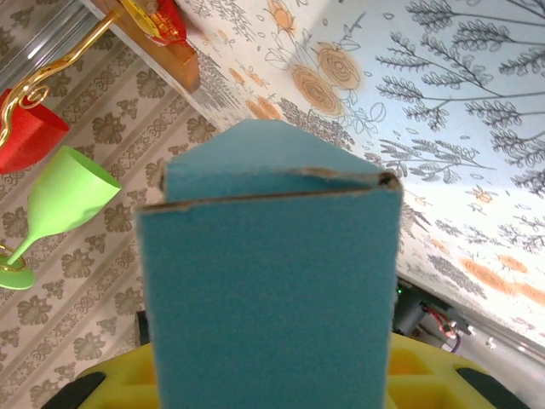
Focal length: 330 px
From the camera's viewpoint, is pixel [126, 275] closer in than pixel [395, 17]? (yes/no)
no
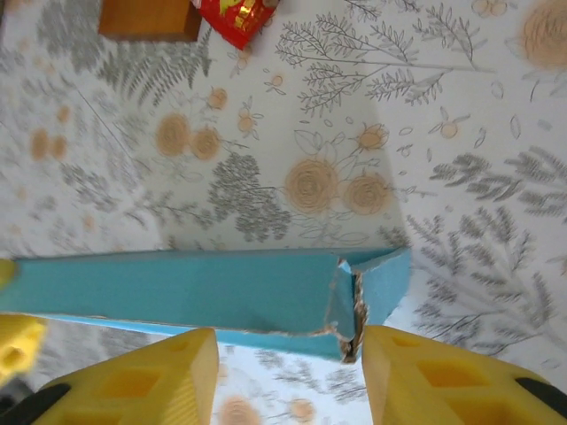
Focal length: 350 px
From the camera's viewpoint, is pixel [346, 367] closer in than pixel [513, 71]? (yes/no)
no
